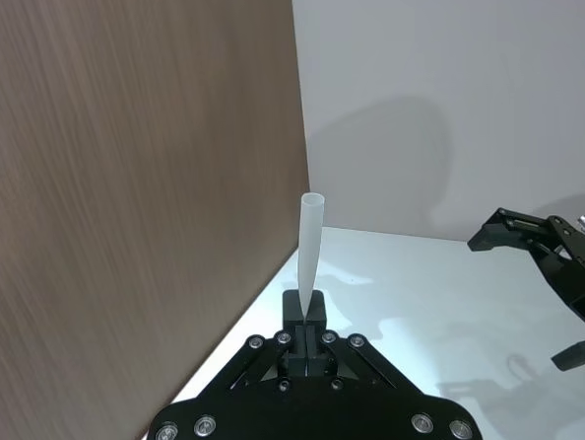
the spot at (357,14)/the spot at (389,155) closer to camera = spot at (357,14)
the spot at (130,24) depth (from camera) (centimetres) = 35.6
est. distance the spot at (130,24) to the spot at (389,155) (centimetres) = 47.4
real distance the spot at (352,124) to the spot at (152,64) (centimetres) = 39.6
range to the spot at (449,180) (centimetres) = 67.5
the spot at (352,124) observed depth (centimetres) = 69.3
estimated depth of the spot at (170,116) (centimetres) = 41.7
